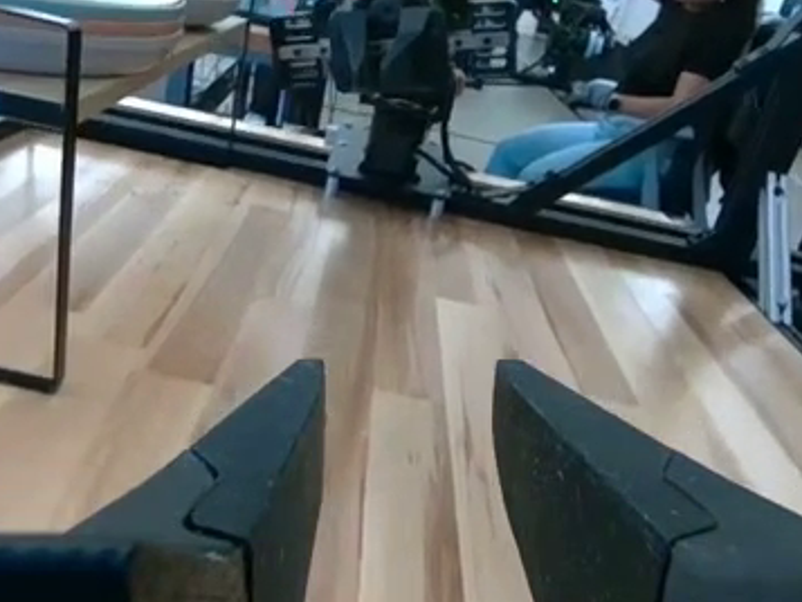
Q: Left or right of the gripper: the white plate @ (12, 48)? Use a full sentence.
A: The white plate @ (12, 48) is positioned to the gripper's left.
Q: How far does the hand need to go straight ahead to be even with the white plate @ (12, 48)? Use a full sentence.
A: Along where the gripper points, the separation between its tips and the white plate @ (12, 48) is 223 millimeters.
